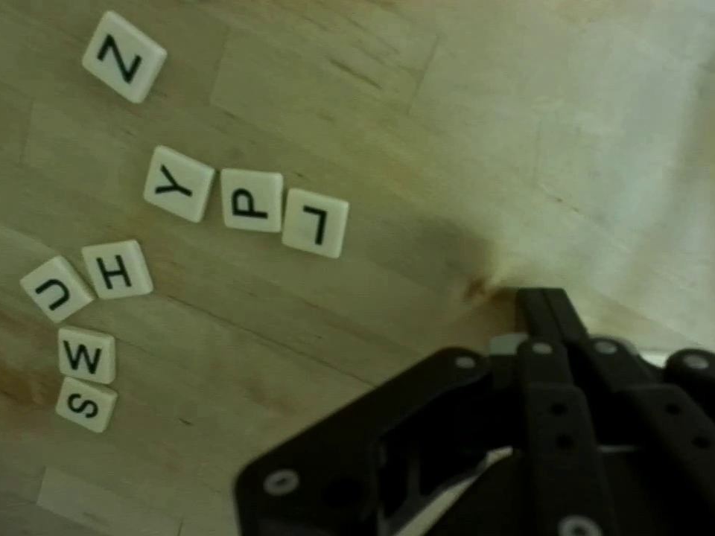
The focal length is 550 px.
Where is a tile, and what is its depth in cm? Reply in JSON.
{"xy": [123, 60], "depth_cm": 15.9}
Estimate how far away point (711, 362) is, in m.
0.12
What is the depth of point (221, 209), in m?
0.18
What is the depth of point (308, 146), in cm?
16.7
